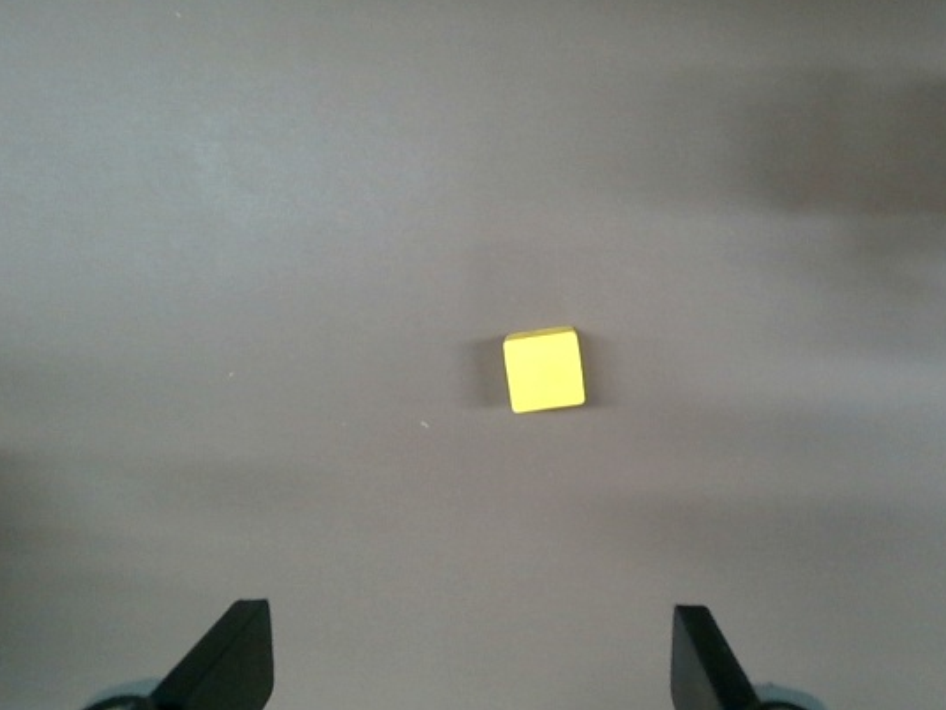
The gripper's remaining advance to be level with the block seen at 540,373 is 30 cm.
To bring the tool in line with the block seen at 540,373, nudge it right.
